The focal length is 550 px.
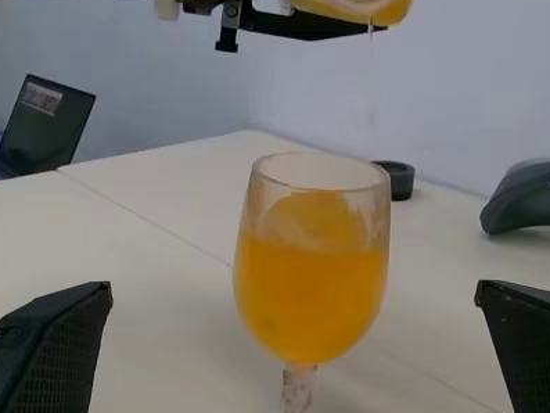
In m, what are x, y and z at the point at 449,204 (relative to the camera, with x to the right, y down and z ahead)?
(0.203, -0.002, 0.653)

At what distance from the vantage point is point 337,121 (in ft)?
2.590

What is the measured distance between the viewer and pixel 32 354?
0.221 ft

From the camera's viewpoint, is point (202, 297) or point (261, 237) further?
point (202, 297)

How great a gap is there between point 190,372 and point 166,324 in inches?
2.19

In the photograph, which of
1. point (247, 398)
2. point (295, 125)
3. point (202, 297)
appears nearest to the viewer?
point (247, 398)

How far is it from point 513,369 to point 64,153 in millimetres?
893

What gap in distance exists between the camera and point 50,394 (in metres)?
0.070

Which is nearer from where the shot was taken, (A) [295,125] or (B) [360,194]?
(B) [360,194]

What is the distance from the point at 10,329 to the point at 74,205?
1.788 ft

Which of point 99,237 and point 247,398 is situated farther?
point 99,237

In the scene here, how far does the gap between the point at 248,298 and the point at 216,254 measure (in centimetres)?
27.9

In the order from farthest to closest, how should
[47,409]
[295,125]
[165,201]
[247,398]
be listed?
[295,125]
[165,201]
[247,398]
[47,409]

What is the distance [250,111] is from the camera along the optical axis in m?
0.876

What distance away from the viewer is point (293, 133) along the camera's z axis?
84.2 cm

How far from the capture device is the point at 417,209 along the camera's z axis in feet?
2.084

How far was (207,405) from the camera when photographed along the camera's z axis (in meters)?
0.321

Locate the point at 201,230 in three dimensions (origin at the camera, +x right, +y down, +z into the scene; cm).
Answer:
(-7.5, 2.5, 55.1)

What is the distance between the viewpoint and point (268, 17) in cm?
28.1

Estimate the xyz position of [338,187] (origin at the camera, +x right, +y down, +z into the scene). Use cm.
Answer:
(2.4, -0.7, 21.4)

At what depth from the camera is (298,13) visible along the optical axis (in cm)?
27.6

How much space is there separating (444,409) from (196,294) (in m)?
0.204

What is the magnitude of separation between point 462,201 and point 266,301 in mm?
499
